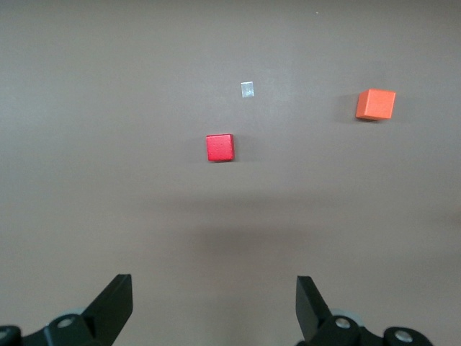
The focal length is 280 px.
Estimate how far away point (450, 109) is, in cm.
54.1
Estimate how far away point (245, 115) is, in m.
0.57
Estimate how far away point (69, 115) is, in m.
0.60
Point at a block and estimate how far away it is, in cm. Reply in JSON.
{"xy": [375, 106], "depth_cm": 50.3}
